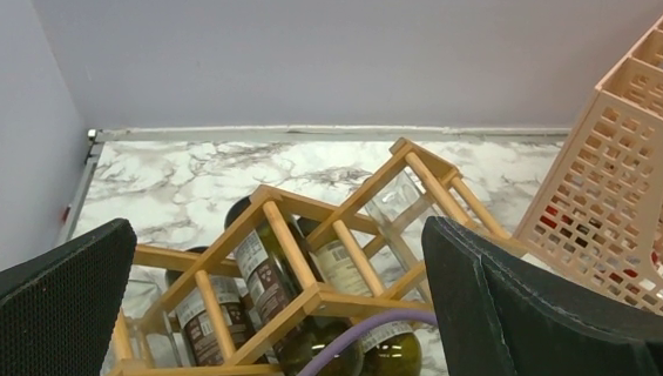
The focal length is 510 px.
Which object, the spot at pixel x=396, y=179 or the spot at pixel x=505, y=214, has more distance to the camera?
A: the spot at pixel x=396, y=179
B: the spot at pixel x=505, y=214
-> B
Which object, the spot at pixel x=67, y=219 or the spot at pixel x=105, y=310, has more distance to the camera?
A: the spot at pixel x=105, y=310
B: the spot at pixel x=67, y=219
-> B
Which object, the spot at pixel x=310, y=201 or the spot at pixel x=630, y=327, has more distance to the camera?
A: the spot at pixel x=630, y=327
B: the spot at pixel x=310, y=201
-> B
Estimate the camera's range to the spot at pixel x=444, y=270.
A: 21 centimetres
B: 13 centimetres
-> B
What is the distance between the spot at pixel x=444, y=270 and the spot at pixel x=310, y=201, measured point to point?
A: 12 centimetres
B: 22 centimetres
C: 7 centimetres
D: 38 centimetres
-> D
